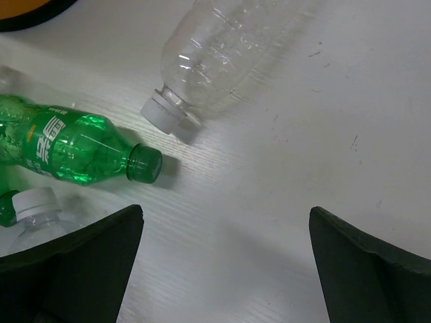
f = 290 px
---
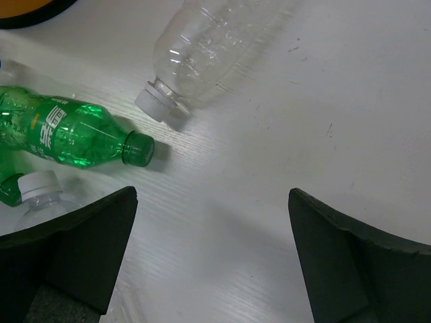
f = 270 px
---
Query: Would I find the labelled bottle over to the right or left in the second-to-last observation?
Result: left
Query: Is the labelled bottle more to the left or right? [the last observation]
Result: left
